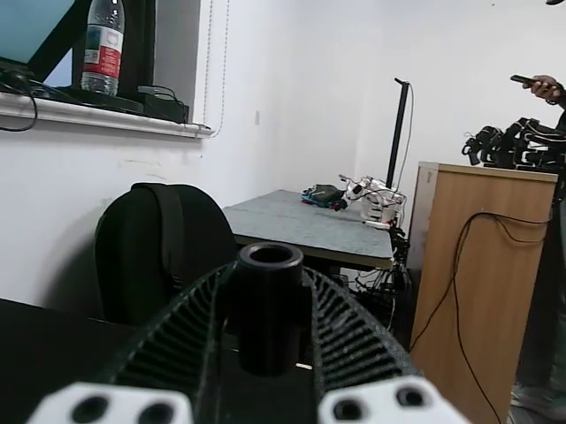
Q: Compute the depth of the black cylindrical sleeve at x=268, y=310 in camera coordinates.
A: 12.0 centimetres
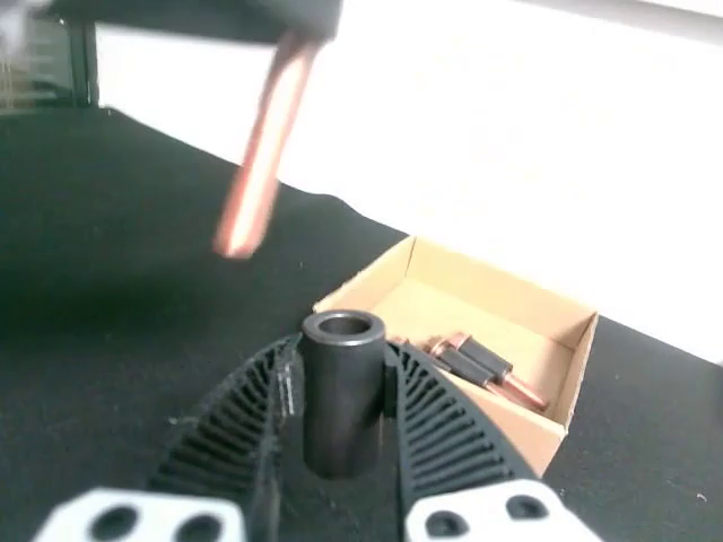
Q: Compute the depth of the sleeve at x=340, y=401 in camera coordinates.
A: 12.1 centimetres
